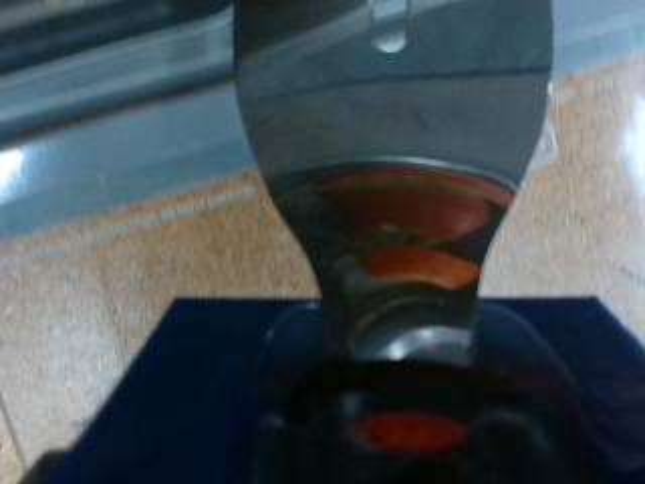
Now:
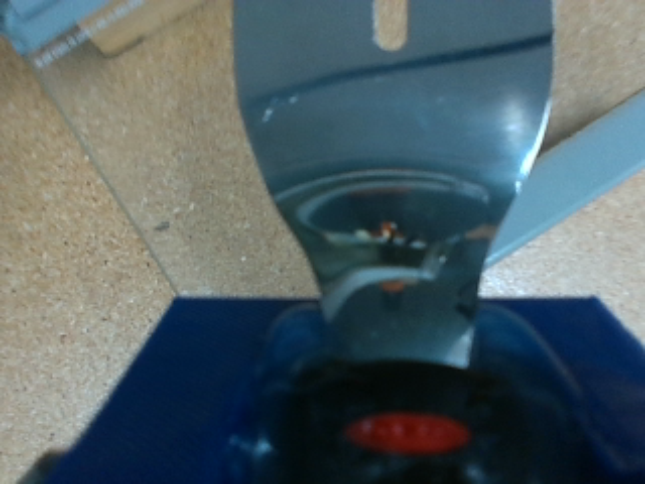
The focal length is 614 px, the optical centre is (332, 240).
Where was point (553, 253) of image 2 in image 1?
out of view
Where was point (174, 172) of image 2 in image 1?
[114, 355]
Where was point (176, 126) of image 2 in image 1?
[132, 299]
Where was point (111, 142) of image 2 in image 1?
[45, 297]
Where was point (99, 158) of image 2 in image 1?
[25, 313]
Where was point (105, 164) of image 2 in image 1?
[30, 323]
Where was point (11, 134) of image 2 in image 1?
out of view
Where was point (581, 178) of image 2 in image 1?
out of view
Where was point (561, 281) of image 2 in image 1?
out of view
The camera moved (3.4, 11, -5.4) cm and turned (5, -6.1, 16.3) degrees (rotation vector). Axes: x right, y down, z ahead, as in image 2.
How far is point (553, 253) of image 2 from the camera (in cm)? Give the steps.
Match in image 1: out of view, so can't triangulate
Estimated depth ≈ 27.6 cm
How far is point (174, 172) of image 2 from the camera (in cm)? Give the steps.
Match in image 1: (114, 355)
Lens distortion: small
Without the rotation = (114, 355) rotated by (-5, 6.1, -16.3) degrees = (228, 454)
Disparity in y = 454 − 172 = 282 px
Pixels from centre = 454 − 240 = 214 px
Depth = (focal length × move down − pixels from centre × move ahead) ÷ disparity = (614 × 11 − 214 × (-5.4)) ÷ 282 = (6754 − (-1155.6)) ÷ 282 = 7909.6 ÷ 282 = 28.0 cm
